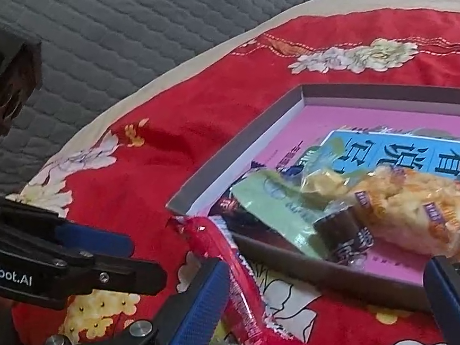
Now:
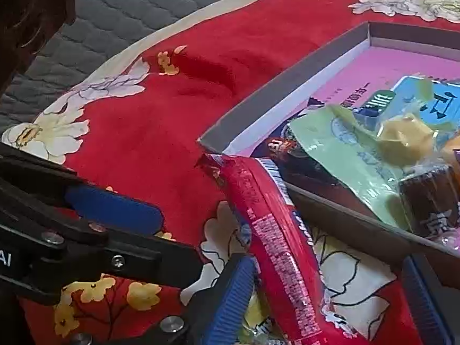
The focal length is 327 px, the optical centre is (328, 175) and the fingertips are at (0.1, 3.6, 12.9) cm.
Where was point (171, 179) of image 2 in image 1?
[149, 237]
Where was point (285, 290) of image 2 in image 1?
[234, 306]
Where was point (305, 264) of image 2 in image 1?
[248, 288]
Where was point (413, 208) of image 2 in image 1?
[325, 241]
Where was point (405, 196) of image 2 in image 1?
[319, 233]
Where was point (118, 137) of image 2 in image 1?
[99, 205]
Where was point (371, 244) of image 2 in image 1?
[300, 272]
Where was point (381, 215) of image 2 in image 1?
[304, 250]
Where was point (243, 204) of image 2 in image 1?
[201, 250]
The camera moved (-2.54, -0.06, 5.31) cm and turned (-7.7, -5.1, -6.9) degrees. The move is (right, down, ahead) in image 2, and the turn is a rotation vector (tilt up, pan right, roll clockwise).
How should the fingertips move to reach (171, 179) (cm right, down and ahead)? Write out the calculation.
Match in image 1: (149, 237)
Lens distortion: too large to triangulate
Depth ≈ 20.5 cm
Right of the camera ≈ -10.8 cm
Down from the camera ≈ 0.3 cm
Offset = (right, down, depth) − fingertips = (-10.8, 0.3, 20.5) − (0.1, 3.6, 12.9) = (-10.9, -3.3, 7.6) cm
Between the fingers? no
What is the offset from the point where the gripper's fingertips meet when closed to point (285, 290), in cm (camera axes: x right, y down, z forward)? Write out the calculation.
Match in image 1: (234, 306)
Lens distortion: too large to triangulate
Depth ≈ 11.4 cm
Right of the camera ≈ -1.6 cm
Down from the camera ≈ 4.2 cm
Offset = (right, down, depth) − fingertips = (-1.6, 4.2, 11.4) − (0.1, 3.6, 12.9) = (-1.7, 0.6, -1.5) cm
Between the fingers? yes
